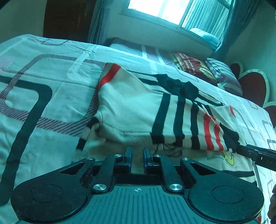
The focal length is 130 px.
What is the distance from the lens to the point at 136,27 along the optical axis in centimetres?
144.4

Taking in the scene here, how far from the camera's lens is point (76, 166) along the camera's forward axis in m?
0.08

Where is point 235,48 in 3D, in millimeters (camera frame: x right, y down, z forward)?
(1640, -1195, 1477)

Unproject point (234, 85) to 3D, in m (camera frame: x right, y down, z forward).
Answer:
(1.224, -0.436, 1.279)

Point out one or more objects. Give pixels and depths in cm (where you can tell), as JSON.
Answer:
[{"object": "small cream knit sweater", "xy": [130, 110], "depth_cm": 22.5}, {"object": "heart-shaped headboard", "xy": [254, 87]}, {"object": "bedsheet", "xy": [43, 83], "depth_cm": 21.9}]

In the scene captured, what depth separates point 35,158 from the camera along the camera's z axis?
0.424ft

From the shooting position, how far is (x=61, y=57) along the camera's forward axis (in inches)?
11.77

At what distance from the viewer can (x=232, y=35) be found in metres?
1.30

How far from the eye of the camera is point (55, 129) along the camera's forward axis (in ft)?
0.56

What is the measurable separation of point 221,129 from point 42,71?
474mm

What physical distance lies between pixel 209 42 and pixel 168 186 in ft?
7.84

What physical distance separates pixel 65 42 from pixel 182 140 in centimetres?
52.3

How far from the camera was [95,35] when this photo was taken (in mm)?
1368

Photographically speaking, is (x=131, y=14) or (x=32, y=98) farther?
(x=131, y=14)

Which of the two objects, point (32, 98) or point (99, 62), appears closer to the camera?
point (32, 98)

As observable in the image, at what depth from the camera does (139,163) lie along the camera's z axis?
7.13 inches

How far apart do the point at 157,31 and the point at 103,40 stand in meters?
0.76

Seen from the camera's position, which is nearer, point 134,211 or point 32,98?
point 134,211
